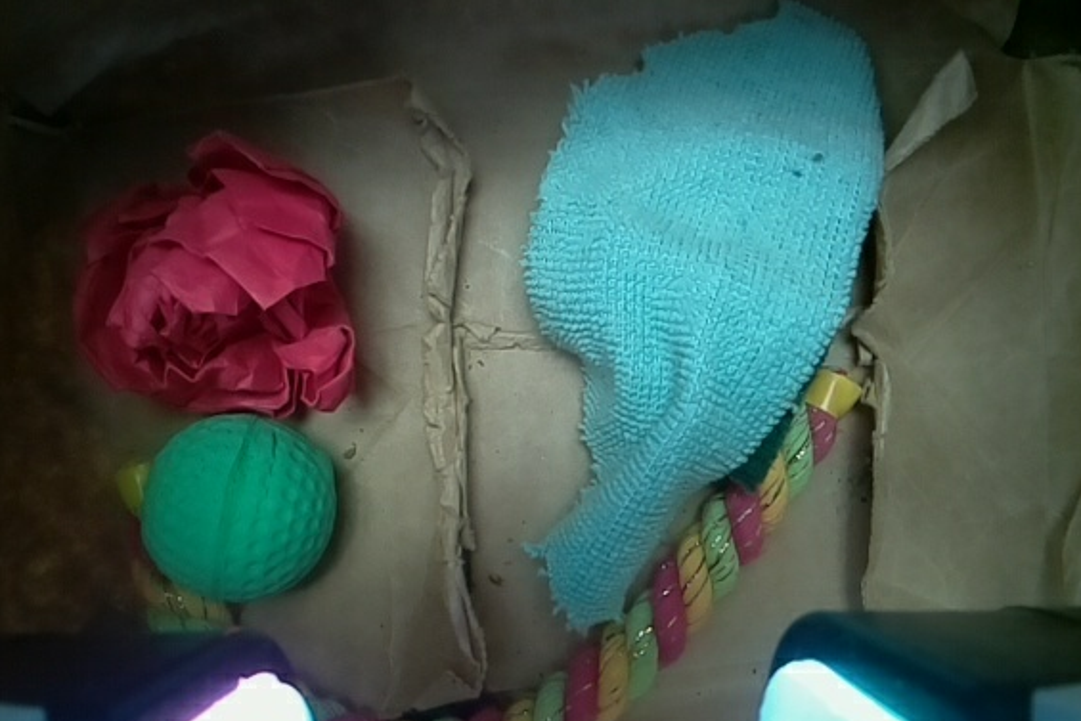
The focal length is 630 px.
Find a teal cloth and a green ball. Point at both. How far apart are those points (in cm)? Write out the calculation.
Teal cloth: at (712, 255), depth ≈ 12.3 cm
Green ball: at (240, 505), depth ≈ 12.9 cm
Offset across the image ≈ 10.7 cm
Depth offset = 12.9 - 12.3 = 0.6 cm
Distance = sqrt(offset across the image^2 + depth offset^2) = sqrt(10.7^2 + 0.6^2) = 10.7 cm
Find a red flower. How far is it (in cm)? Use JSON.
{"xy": [220, 301], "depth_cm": 10.9}
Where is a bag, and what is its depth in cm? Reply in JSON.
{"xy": [1007, 444], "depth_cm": 16.1}
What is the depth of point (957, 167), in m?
0.149
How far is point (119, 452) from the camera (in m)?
0.157
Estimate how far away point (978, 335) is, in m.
0.159
